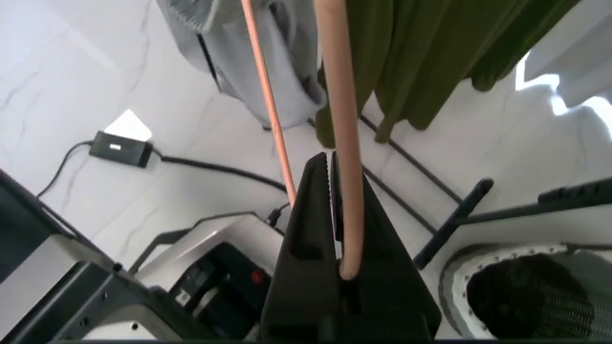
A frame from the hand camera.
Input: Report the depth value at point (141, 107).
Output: Approximately 120.3 cm.
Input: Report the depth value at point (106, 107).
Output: Approximately 120.0 cm.
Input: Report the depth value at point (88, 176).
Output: Approximately 112.2 cm.
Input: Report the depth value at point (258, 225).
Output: Approximately 85.0 cm.
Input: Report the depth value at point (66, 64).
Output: Approximately 125.0 cm.
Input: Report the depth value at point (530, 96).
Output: Approximately 116.7 cm.
